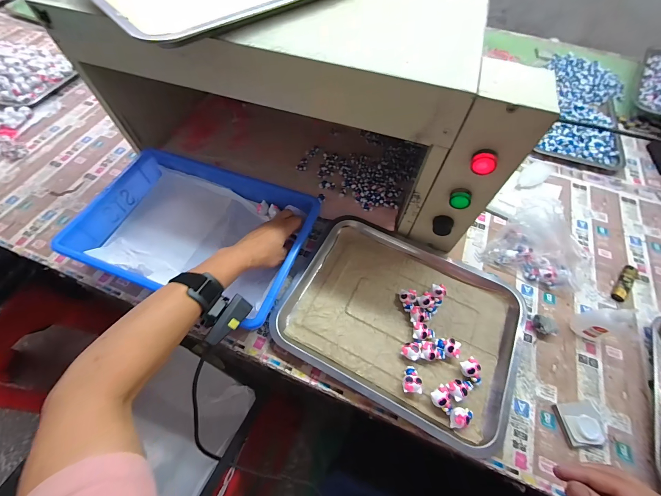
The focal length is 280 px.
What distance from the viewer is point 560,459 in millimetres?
363

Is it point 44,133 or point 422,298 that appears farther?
point 44,133

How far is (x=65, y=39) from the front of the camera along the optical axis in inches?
16.17

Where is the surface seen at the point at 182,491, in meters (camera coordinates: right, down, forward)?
(-0.279, 0.458, 0.530)

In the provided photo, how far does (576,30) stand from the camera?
1340 millimetres

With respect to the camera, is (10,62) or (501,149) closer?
(501,149)

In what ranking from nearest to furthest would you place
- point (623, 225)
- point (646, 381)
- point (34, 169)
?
point (646, 381) → point (623, 225) → point (34, 169)

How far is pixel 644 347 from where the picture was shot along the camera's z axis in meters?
0.430

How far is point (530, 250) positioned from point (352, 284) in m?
0.319

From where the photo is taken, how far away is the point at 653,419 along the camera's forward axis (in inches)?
14.73

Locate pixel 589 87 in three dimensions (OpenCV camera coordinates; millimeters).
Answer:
(648, -402, 708)

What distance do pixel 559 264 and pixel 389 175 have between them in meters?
0.332

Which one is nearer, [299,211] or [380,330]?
[380,330]

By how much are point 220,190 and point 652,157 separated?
905 millimetres

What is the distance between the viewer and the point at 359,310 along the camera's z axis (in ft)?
1.508

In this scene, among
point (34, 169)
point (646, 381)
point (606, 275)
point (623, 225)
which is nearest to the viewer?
point (646, 381)

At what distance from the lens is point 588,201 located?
1.877 ft

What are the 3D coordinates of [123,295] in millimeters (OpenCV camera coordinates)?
(-342, 79, 468)

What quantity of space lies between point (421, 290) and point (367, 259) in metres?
0.106

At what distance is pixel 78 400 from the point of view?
0.226 meters

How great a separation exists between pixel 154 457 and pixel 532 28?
2.279 m

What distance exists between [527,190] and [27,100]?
1172 mm

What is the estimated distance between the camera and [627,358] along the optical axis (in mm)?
422
